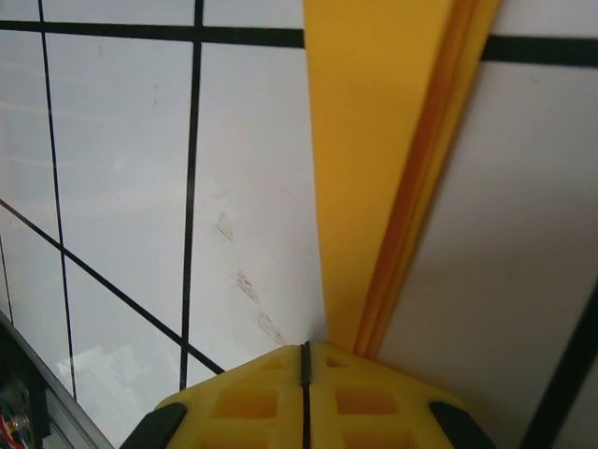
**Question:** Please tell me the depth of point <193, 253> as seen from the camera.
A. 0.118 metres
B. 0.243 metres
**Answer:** A. 0.118 metres

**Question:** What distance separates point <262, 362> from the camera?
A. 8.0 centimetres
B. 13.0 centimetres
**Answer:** A. 8.0 centimetres

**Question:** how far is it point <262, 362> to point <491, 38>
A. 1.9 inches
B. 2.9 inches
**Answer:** B. 2.9 inches

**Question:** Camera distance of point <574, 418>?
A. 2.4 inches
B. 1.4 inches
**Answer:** A. 2.4 inches

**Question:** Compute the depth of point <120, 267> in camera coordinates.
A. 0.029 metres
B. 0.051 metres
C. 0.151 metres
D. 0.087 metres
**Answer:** C. 0.151 metres

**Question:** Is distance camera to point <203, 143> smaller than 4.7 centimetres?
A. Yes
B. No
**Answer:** B. No

